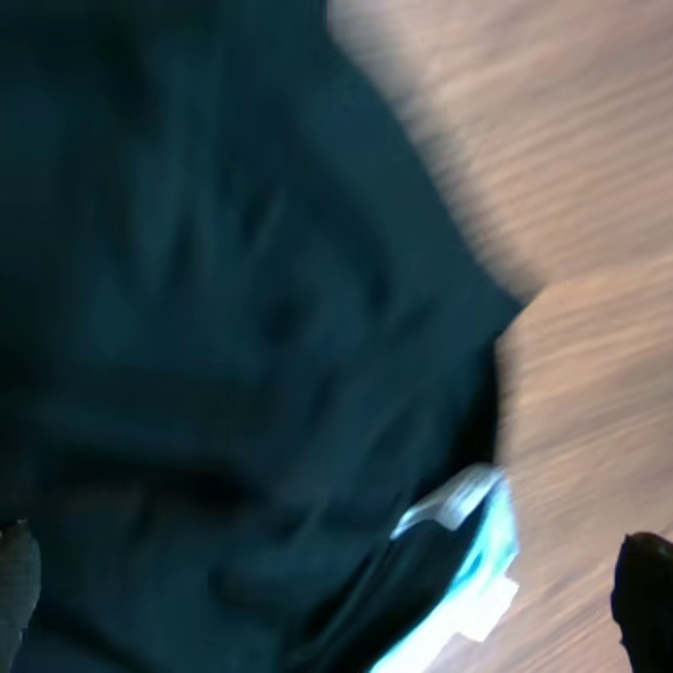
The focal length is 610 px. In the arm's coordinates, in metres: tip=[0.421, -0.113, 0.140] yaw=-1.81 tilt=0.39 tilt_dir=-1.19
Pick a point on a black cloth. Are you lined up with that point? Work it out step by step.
Black cloth: pixel (122, 315)
Spot straight below the gripper: (202, 341)
Gap right in the image ≈ -0.028 m
Gap up in the image ≈ 0.012 m
Image right, in the arm's axes = (cos(yaw), sin(yaw)) = (cos(-1.81), sin(-1.81)) = (-0.237, -0.972)
Image up, in the arm's axes = (-sin(yaw), cos(yaw)) = (0.972, -0.237)
Move = gap right · image right + gap up · image up = -0.028 · (-0.237, -0.972) + 0.012 · (0.972, -0.237) = (0.018, 0.024) m
Goal = tip + move = (0.421, -0.113) + (0.018, 0.024) = (0.439, -0.089) m
Length of the move = √(0.018² + 0.024²) = 0.030 m
Lined up (within 0.02 m)? 0.030 ≥ 0.02, so no
